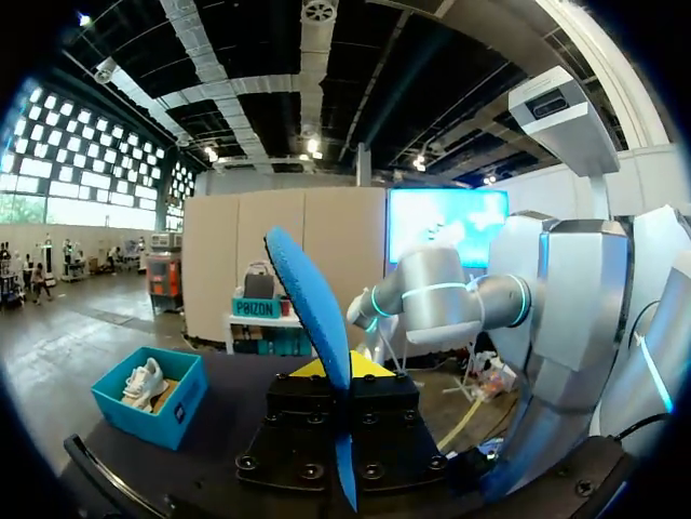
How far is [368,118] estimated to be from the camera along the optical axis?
4816 mm

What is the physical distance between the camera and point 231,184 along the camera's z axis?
7039mm

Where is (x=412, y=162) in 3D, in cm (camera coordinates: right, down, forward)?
(217.7, -321.3, 646.0)

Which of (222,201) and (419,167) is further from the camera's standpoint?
(419,167)

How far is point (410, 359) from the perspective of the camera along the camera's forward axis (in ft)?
7.87

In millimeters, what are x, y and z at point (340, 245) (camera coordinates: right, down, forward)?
(-31, -183, 2220)

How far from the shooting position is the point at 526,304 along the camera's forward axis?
38.1 cm

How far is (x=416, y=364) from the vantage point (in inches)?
92.06

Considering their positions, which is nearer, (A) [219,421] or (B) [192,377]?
(A) [219,421]

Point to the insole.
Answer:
[314, 314]

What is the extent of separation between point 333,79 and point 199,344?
522.1cm

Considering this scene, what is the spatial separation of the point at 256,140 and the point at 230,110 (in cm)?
147.8

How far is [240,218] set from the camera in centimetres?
228.3

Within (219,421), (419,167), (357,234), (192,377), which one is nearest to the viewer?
(219,421)

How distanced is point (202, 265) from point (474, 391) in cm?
321.4

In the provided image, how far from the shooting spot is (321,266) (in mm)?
2253

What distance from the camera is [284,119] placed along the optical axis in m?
5.00

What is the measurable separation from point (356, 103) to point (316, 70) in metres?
1.52
